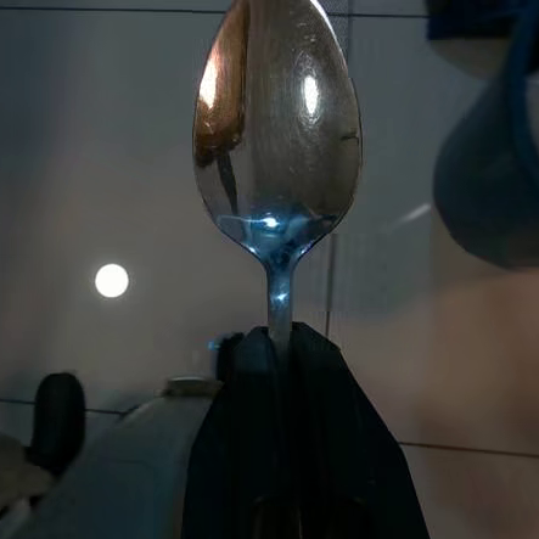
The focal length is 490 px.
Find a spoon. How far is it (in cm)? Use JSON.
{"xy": [275, 147], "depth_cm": 11.3}
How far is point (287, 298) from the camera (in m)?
0.111
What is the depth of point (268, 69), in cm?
11.0
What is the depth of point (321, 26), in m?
0.109
